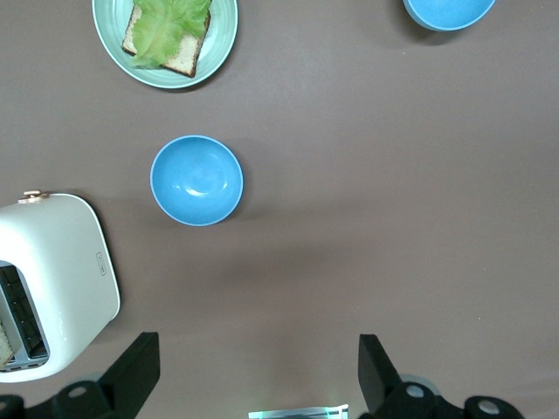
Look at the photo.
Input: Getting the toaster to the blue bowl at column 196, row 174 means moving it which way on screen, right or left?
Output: Right.
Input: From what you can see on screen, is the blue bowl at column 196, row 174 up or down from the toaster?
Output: Up.
